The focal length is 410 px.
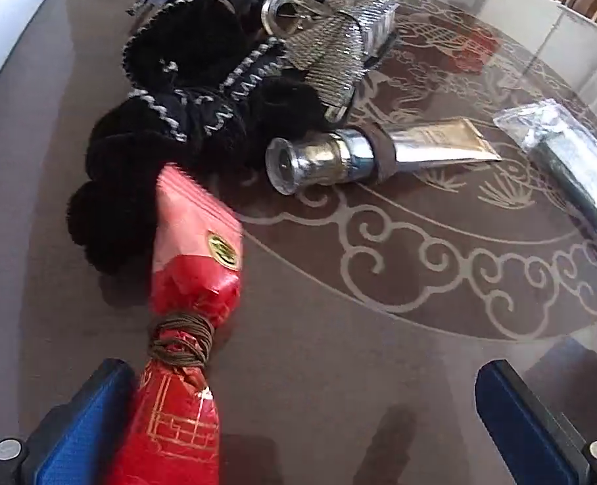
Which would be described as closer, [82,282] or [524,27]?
[82,282]

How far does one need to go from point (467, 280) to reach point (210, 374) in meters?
0.111

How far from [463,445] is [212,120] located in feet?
0.471

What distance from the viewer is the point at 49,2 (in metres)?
0.221

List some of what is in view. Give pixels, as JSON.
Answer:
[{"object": "glass-topped table", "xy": [380, 383]}]

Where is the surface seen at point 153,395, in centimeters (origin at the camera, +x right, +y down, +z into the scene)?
(-3.3, 3.5, 8.5)

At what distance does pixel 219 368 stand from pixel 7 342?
0.252 ft

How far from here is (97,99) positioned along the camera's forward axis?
17.6cm

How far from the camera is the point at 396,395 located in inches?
5.16

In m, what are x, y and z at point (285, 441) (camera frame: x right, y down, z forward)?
(-0.004, 0.063, 0.116)

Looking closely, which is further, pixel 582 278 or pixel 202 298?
pixel 582 278

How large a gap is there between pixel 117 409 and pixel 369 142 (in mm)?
130

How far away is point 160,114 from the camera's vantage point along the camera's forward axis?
4.61 inches

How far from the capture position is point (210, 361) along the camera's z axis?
0.125 meters

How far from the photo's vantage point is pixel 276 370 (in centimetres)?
12.8

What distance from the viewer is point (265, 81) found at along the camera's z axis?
146 millimetres

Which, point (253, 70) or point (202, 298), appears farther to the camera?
point (253, 70)

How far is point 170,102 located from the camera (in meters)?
0.121
